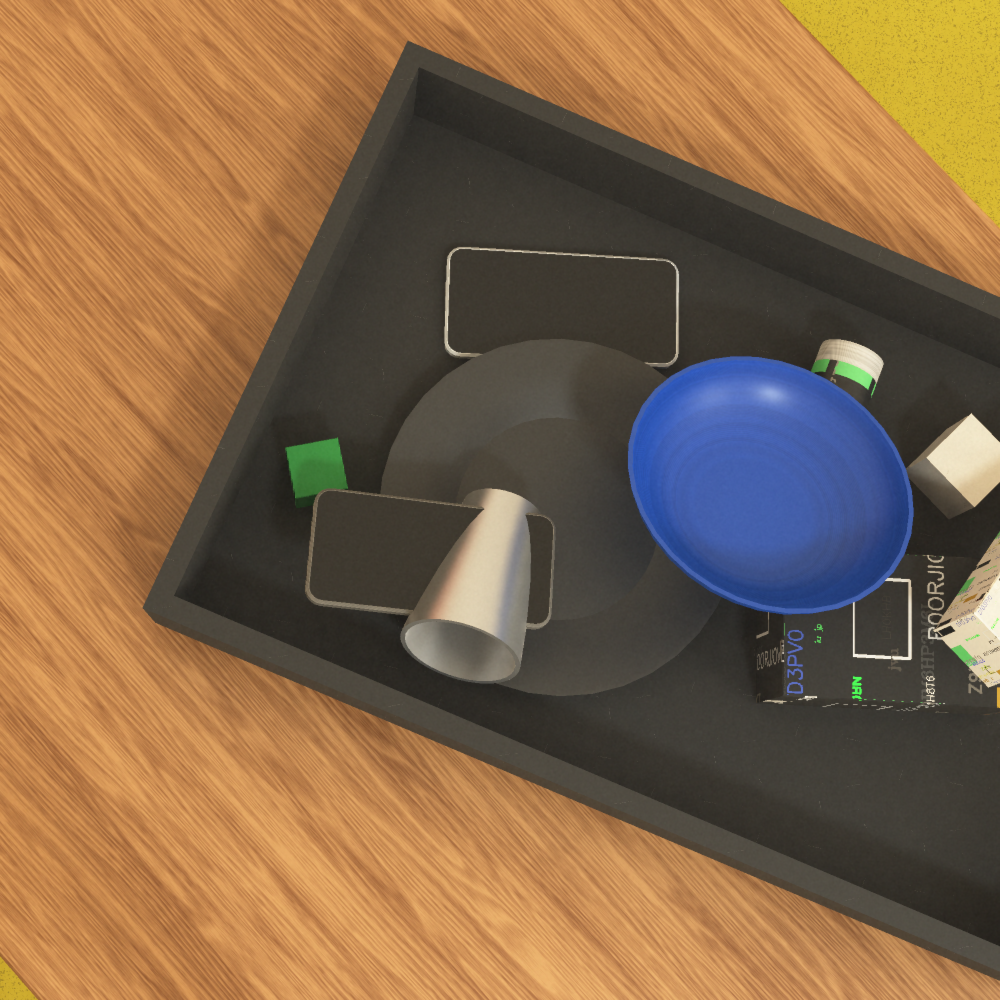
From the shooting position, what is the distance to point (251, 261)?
3.572ft

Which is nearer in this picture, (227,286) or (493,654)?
(493,654)

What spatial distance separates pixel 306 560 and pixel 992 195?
48.19 inches

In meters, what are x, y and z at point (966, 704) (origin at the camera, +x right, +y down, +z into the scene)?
(0.290, 0.127, 1.012)

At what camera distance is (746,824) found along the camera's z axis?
1048 millimetres

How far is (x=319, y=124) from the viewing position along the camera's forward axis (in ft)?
3.65

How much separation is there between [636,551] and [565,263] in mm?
201

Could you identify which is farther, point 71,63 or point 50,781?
point 71,63

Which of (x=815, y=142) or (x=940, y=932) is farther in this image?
(x=815, y=142)

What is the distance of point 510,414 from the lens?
1.08 m

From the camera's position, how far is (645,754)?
1050 mm

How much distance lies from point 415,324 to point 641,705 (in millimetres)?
293

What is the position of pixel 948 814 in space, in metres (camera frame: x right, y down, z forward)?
(0.293, 0.205, 1.063)

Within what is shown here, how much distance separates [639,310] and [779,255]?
0.332 ft

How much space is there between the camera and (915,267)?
1.06m

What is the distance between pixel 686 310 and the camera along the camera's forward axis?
1111mm

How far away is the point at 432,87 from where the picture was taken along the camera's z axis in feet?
3.50
